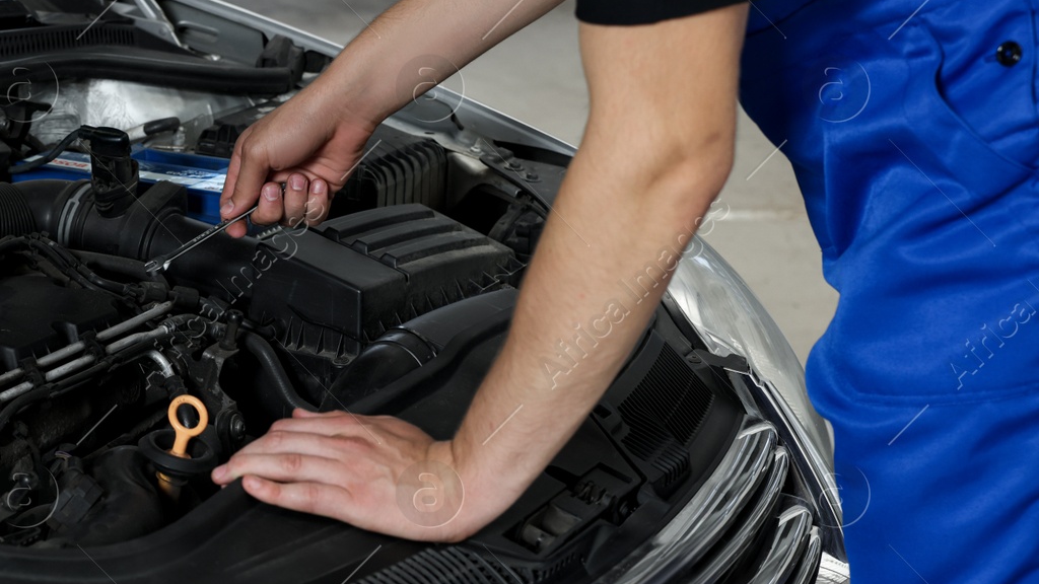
Between the spot at (986, 438) and the headlight lens @ (755, 345), the nearer to the camera turns out to be the spot at (986, 438).
From the lens, the spot at (236, 527) is about 6 ft away.
The estimated depth of the spot at (5, 565) from the camera is 6 ft.
The estimated depth of the spot at (922, 277) from the camera is 6 ft.
In the real scene, the spot at (5, 565) and the headlight lens @ (755, 345) are separated by 3 ft, point to point.
From the spot at (236, 527) to the spot at (922, 277) it is 2 ft.
